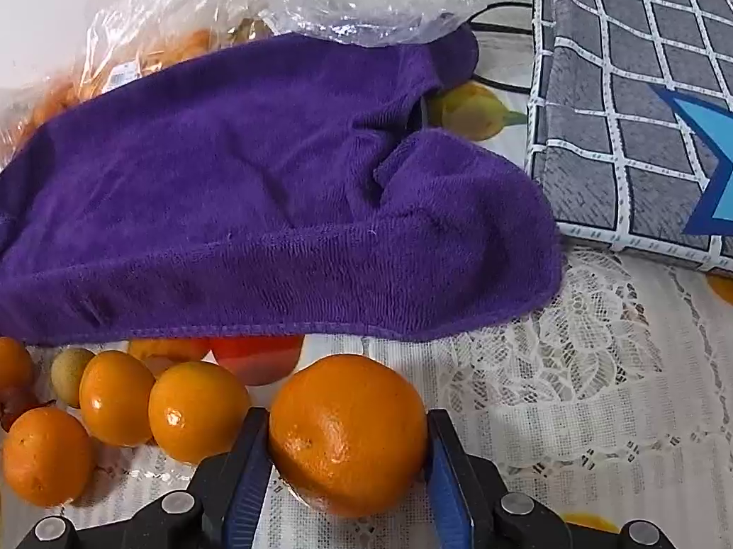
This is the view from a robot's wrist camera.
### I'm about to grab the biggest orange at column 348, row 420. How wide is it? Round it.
4 centimetres

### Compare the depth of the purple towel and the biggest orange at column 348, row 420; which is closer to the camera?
the biggest orange

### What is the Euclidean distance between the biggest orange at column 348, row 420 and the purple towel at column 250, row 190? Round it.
14 centimetres

